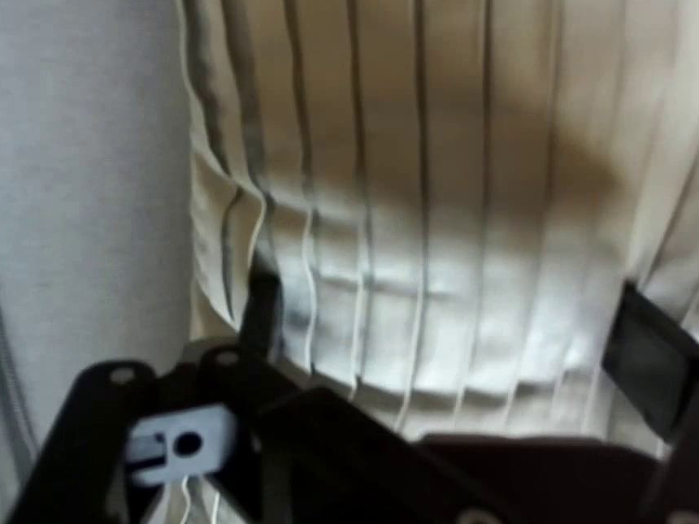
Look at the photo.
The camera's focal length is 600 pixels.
The distance between the lens and the surface at 433,484 is 8 centimeters.
The camera is separated from the surface at 115,158 by 27 centimeters.
Weighing the surface at 49,95 against the surface at 607,132 for camera distance, the nearer is the surface at 607,132.
From the camera's viewpoint, the closer of the surface at 658,341 and the surface at 123,44 is the surface at 658,341.
Along the camera's viewing axis, the surface at 425,353 is 16 centimeters out.
As the crow flies, the surface at 49,95 to the surface at 115,158 is 4 centimeters.
